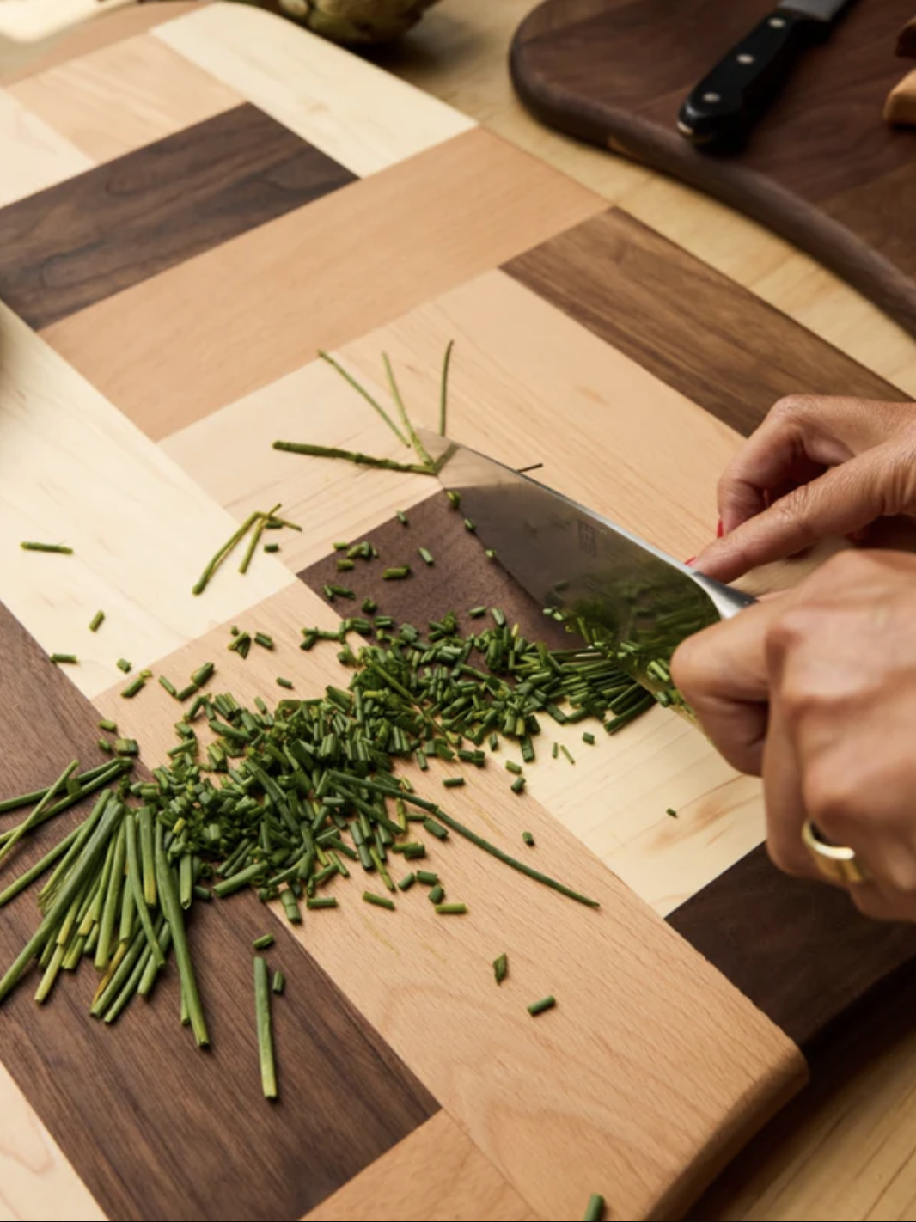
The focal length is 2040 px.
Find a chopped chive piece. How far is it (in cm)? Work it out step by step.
Location: (264, 1028)
Endpoints: (258, 955), (270, 1097)
Span in the image = sqrt((270 - 258)^2 + (1097 - 955)^2) = 143 px
True span: about 4.5 cm
Depth = focal length * true span / span in the image = 2040 * 4.5 / 143 = 64.2 cm
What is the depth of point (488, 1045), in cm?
64.4
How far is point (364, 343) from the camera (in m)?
0.845
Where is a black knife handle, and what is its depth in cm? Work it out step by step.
Location: (745, 78)
Endpoints: (689, 139), (803, 16)
Span in the image = sqrt((803 - 689)^2 + (139 - 16)^2) = 168 px
True span: about 7.6 cm
Depth = focal length * true span / span in the image = 2040 * 7.6 / 168 = 92.3 cm
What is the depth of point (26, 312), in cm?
86.7
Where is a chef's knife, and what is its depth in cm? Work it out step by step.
Location: (584, 561)
Endpoints: (420, 434), (692, 632)
Span in the image = sqrt((692 - 420)^2 + (632 - 434)^2) = 336 px
True span: about 11.9 cm
Depth = focal length * true span / span in the image = 2040 * 11.9 / 336 = 72.2 cm
